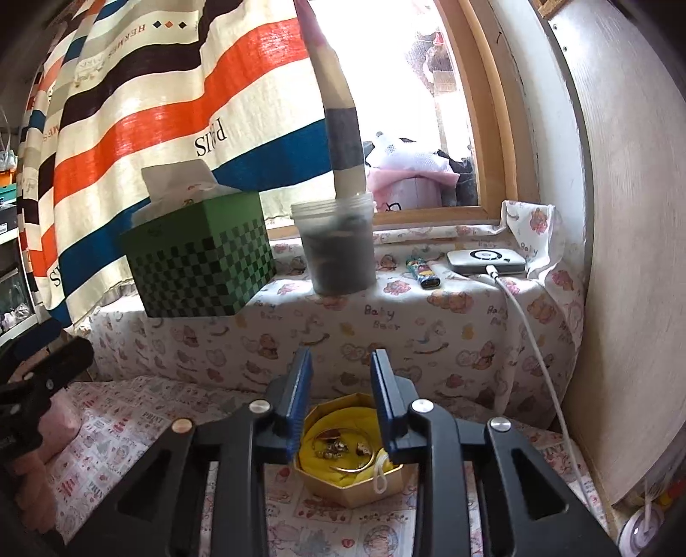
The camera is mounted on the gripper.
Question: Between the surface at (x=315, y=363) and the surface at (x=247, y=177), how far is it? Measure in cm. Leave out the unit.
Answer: 26.5

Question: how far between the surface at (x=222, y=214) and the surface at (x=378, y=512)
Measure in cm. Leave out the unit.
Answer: 33.5

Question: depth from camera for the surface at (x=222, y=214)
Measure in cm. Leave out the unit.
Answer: 26.1

